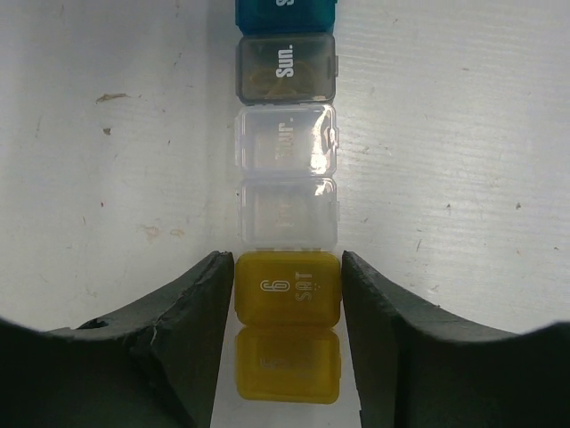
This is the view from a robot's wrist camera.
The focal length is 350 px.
Checking: how far is the yellow lid seen at (287,364) from my camera right now? Measure in millimetres. Return JSON.
=> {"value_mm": 133}
Checking: how far is the containers seen at (285,139) from my camera right now? Measure in millimetres. Return JSON.
=> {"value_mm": 137}
Checking: how far is pixel (521,273) from my camera right now? Measure in millimetres. Return JSON.
=> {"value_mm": 147}
